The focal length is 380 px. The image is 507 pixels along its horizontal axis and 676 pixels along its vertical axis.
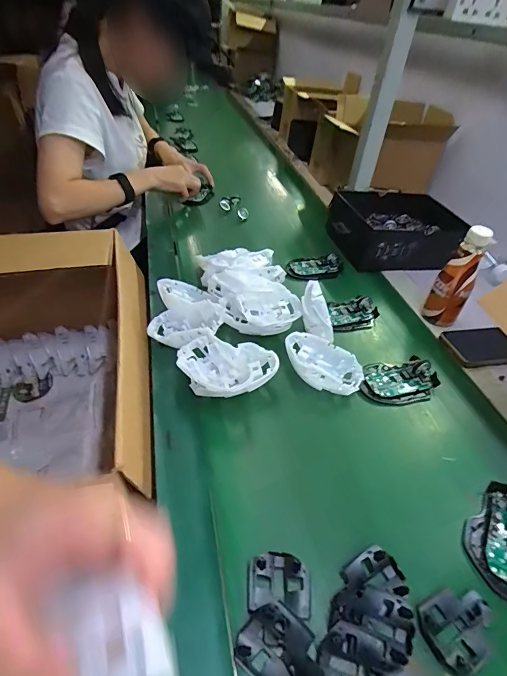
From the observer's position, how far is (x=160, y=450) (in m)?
0.429

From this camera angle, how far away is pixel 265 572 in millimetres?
342

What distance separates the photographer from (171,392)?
470mm

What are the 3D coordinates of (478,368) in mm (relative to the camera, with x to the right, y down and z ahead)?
(335, 45, 572)

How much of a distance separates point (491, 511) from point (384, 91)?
726 mm

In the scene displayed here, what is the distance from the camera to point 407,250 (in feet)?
2.411

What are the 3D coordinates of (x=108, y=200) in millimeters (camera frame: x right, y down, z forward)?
(-307, -292, 815)

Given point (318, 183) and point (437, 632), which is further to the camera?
point (318, 183)

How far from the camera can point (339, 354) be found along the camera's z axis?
20.93 inches

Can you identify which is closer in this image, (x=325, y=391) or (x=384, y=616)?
(x=384, y=616)

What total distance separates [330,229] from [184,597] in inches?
27.61

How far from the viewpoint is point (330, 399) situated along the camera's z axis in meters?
0.506

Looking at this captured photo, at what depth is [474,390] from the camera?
549 millimetres

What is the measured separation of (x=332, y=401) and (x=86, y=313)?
571mm

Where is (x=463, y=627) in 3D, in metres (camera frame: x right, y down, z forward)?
(0.178, 0.245, 0.325)

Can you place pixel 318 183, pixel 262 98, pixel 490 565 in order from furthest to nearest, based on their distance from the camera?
pixel 262 98, pixel 318 183, pixel 490 565

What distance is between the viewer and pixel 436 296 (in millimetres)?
616

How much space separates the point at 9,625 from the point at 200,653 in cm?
18.8

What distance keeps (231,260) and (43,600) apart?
511mm

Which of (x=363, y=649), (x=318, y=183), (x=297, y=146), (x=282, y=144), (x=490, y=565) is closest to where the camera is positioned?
(x=363, y=649)

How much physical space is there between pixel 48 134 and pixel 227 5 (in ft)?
4.470

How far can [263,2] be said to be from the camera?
1647 mm
